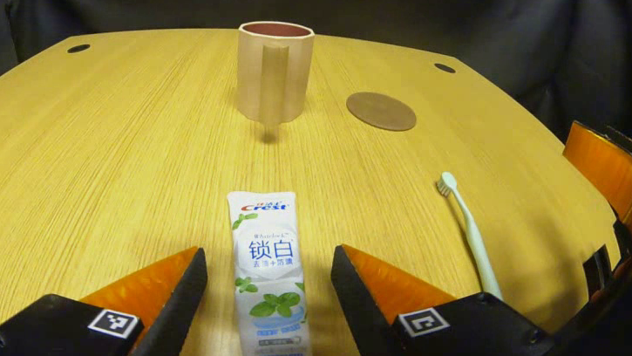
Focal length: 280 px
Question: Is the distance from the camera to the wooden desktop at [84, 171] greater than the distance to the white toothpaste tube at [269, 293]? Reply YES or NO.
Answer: YES.

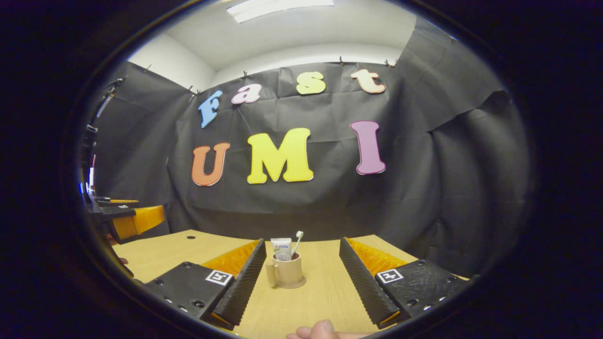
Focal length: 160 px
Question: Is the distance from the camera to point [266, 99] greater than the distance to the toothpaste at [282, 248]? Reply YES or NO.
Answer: YES.

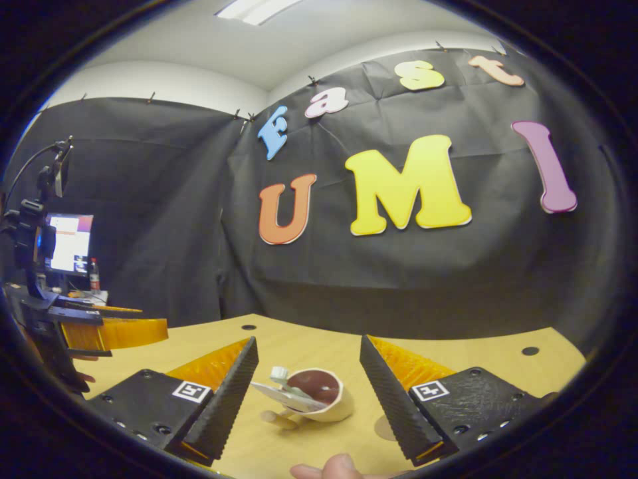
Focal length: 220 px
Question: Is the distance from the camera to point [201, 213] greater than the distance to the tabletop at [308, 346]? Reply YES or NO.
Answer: YES.

